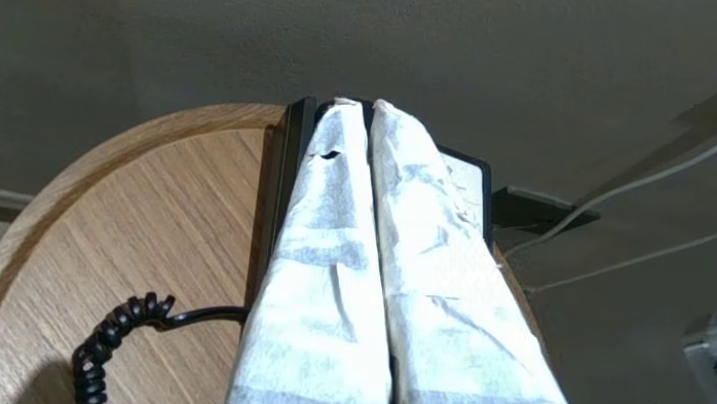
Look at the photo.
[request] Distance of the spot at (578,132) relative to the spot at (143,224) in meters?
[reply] 0.458 metres.
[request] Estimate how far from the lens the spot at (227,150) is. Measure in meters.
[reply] 0.427 metres.
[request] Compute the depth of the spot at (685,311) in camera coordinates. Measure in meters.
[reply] 0.993 metres.
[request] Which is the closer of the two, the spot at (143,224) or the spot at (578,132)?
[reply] The spot at (143,224).
